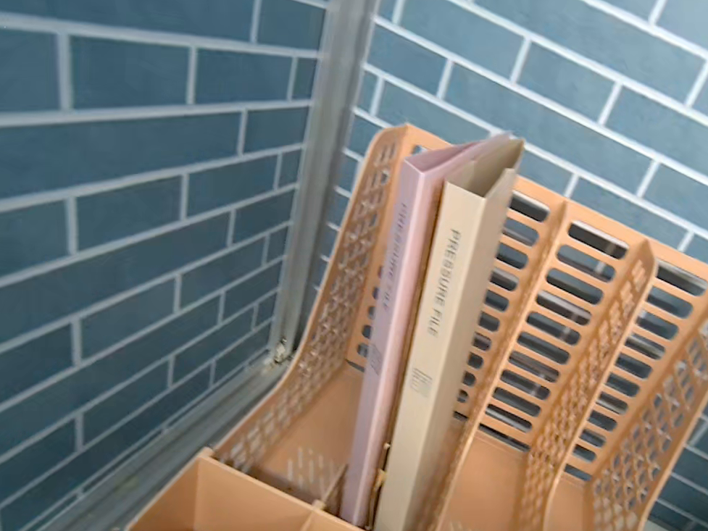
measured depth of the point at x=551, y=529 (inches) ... 17.5
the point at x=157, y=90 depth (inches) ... 14.5
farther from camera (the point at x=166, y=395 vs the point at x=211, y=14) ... point at x=166, y=395
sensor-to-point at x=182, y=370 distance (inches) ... 20.1
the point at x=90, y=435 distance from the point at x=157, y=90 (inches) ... 9.9
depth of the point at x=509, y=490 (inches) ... 18.7
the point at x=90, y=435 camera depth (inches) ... 17.0
